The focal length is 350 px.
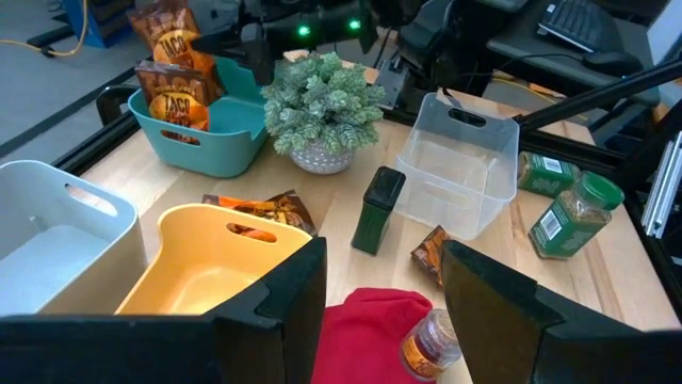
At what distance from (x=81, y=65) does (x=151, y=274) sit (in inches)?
99.56

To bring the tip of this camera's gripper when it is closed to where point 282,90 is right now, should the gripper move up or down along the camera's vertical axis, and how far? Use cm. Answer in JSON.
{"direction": "up", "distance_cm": 14.2}

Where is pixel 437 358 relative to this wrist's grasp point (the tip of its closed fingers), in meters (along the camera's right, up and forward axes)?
(0.063, -0.110, 0.161)

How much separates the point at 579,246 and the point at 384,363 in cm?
28.0

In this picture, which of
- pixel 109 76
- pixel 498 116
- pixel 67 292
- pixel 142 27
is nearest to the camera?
pixel 67 292

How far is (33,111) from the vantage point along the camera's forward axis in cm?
175.7

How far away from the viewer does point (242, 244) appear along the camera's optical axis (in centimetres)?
31.6

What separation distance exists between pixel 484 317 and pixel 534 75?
826 millimetres

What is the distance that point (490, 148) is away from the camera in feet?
1.75

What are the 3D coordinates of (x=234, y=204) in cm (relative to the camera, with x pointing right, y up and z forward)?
(-11.8, -0.9, 37.3)

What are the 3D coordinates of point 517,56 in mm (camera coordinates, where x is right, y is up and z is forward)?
(375, 302, 743)

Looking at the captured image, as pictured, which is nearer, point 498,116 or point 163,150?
point 163,150

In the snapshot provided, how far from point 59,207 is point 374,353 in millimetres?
320

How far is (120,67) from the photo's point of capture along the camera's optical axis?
2186 millimetres

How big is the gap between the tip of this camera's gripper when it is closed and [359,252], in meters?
0.28

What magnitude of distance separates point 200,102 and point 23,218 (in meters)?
0.20

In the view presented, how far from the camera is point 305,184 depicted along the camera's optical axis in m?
0.45

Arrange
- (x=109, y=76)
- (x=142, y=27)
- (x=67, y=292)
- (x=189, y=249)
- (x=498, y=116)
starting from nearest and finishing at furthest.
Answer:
(x=67, y=292) → (x=189, y=249) → (x=142, y=27) → (x=498, y=116) → (x=109, y=76)

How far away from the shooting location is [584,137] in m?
0.64

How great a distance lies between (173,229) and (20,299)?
0.479 ft

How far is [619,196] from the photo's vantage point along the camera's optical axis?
35.5cm

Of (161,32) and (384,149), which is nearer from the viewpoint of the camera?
(161,32)

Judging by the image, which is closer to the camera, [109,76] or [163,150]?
[163,150]

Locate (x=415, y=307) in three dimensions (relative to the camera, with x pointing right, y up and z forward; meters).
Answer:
(0.064, -0.101, 0.312)

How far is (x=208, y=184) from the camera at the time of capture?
425 millimetres

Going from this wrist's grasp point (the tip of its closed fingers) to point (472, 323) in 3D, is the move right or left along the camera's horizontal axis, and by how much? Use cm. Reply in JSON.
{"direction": "right", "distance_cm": 2.1}

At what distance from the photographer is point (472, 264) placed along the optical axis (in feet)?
0.28
